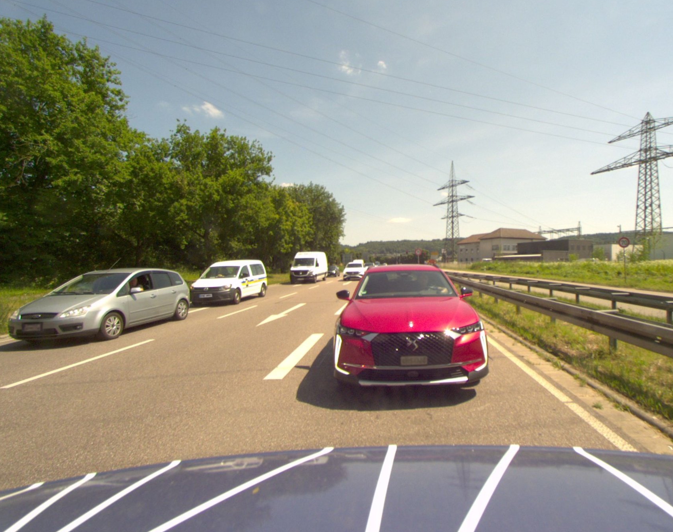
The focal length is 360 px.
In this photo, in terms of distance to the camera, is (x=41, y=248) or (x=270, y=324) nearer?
(x=270, y=324)

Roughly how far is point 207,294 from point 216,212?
12651 mm

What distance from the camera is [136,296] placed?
373 inches

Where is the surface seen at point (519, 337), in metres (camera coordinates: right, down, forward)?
(3.59, 1.40, 6.52)

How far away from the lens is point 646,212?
4865 centimetres

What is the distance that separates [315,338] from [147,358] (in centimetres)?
315

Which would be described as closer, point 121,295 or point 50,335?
point 50,335

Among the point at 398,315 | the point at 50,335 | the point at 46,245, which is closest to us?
the point at 398,315

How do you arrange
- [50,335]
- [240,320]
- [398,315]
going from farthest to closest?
[240,320] → [50,335] → [398,315]

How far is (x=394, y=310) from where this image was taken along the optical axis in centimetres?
483

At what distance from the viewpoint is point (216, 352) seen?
759 cm

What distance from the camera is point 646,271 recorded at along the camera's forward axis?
25360 mm

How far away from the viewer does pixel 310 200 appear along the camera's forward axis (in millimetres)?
55781

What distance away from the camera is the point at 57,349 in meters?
8.87

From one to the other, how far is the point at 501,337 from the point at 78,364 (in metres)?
8.00

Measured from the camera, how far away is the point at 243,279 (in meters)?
15.8

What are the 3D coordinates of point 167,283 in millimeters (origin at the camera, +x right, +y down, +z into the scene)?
(-4570, 487, 11027)

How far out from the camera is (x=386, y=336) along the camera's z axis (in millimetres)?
3883

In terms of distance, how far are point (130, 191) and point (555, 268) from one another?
42.8 metres

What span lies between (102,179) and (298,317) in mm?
17326

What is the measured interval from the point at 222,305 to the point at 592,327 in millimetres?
14436

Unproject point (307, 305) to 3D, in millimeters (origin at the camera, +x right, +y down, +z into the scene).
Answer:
(-1000, 1559, 14657)

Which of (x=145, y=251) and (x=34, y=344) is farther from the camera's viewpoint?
(x=145, y=251)
